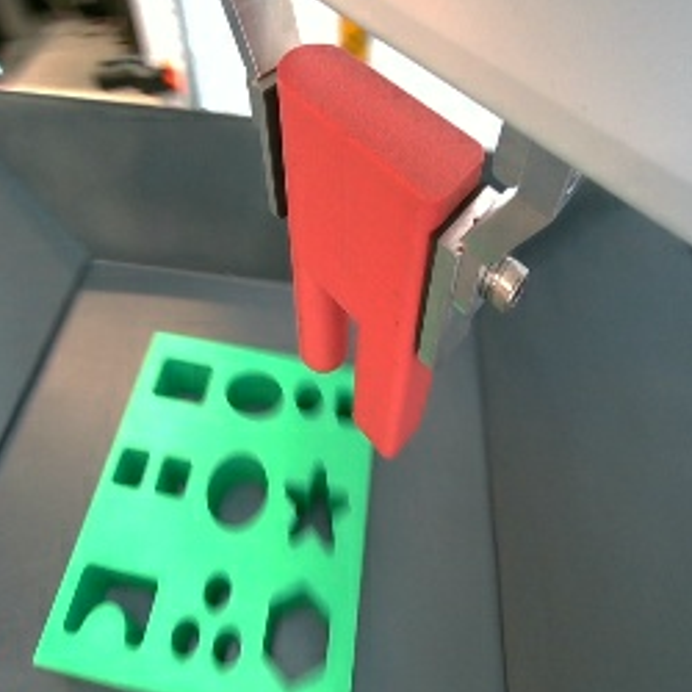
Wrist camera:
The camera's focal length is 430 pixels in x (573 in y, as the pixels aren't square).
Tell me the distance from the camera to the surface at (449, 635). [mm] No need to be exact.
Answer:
375
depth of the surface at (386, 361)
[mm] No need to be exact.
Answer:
148
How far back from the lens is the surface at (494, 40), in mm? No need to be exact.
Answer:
69
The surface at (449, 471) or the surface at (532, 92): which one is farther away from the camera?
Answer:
surface at (449, 471)
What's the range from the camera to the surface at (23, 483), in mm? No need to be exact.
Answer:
412
